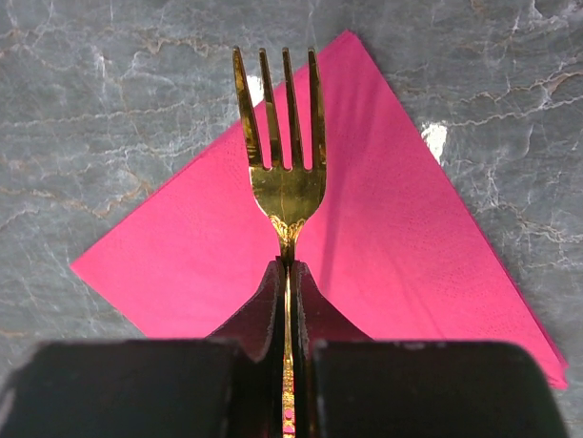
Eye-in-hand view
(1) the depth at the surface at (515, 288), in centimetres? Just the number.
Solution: 17.8
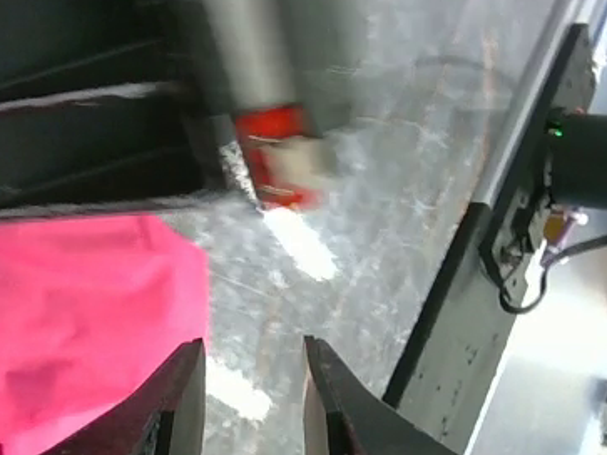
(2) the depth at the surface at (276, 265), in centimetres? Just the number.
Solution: 25.5
